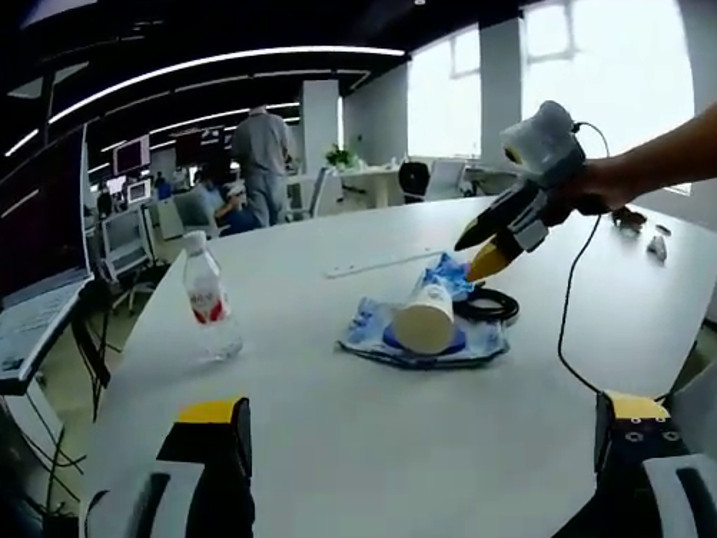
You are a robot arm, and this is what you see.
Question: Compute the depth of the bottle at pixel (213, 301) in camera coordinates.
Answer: 35.9 centimetres.

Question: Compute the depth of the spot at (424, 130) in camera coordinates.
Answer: 416.7 centimetres.

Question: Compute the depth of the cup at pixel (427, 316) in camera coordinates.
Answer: 33.3 centimetres.

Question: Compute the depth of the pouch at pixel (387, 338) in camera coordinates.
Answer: 39.2 centimetres.

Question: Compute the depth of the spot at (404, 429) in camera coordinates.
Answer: 26.2 centimetres.

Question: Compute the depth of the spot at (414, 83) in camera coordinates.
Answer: 408.7 centimetres.

